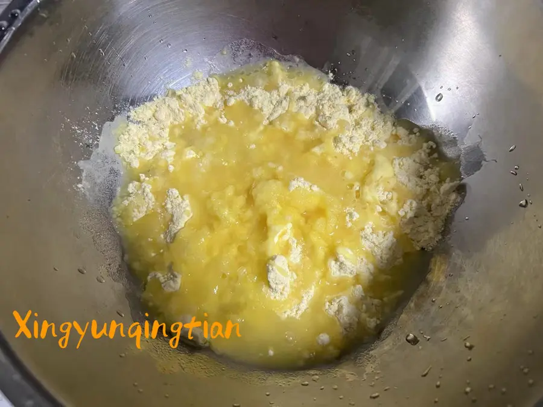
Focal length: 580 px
- the wet dough mixture located at (277, 210) width (real): 13.0 cm.
- measured depth of the wet dough mixture located at (277, 210): 23.0 cm.
